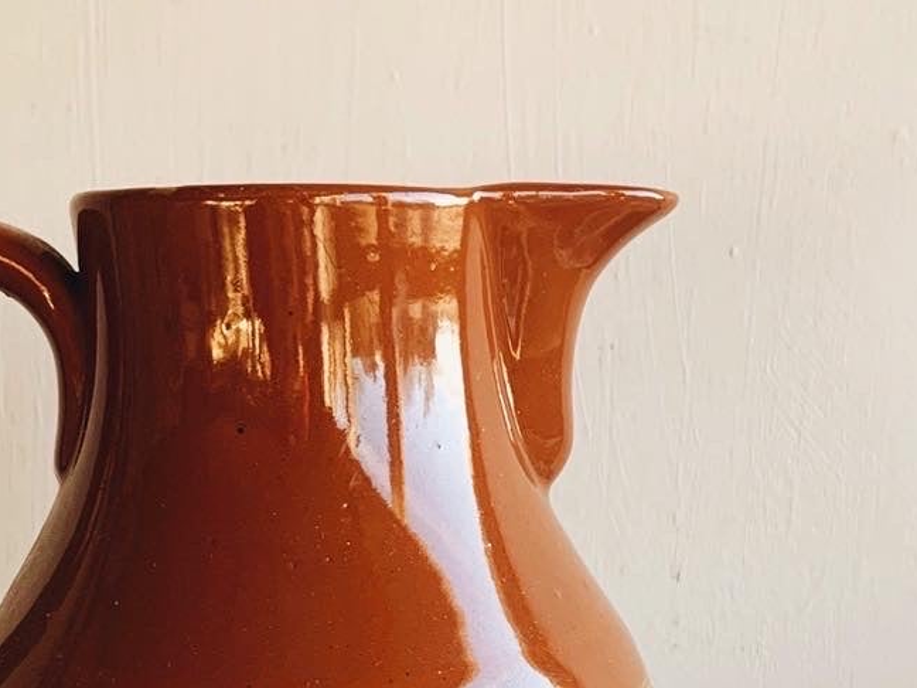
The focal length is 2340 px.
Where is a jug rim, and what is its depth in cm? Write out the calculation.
Pixel: (371, 190)
Endpoints: (70, 200), (671, 190)
Size in pixels = √((671 − 70)² + (200 − 190)²) = 601 px
Physical size ≈ 9.0 cm
Depth = focal length × physical size / size in pixels = 2340 × 9.0 / 601 = 35.0 cm
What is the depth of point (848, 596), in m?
0.494
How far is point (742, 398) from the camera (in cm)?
48.2
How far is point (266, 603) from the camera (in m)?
0.351
